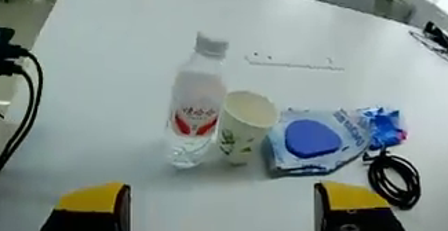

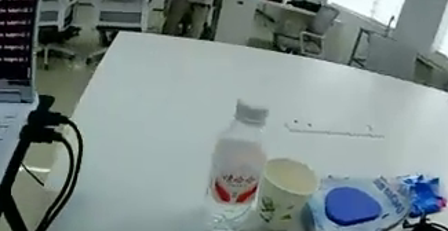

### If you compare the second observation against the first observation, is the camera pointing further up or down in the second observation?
up

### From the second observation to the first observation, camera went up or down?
down

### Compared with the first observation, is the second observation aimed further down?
no

